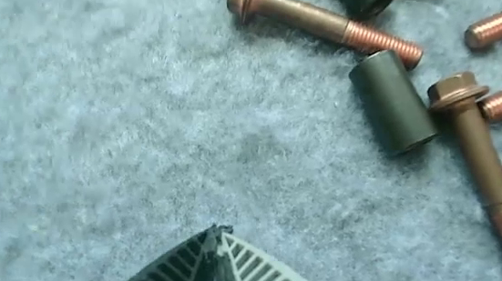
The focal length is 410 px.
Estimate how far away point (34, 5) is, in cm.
16.8
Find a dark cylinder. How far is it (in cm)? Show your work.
Location: (396, 110)
Opposite edges: (371, 55), (413, 147)
Apparent span = sqrt((413 - 371)^2 + (147 - 55)^2) = 101 px
True span: about 3.4 cm
Depth = focal length * true span / apparent span = 410 * 3.4 / 101 = 13.8 cm
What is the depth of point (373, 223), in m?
0.14
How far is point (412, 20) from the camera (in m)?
0.15
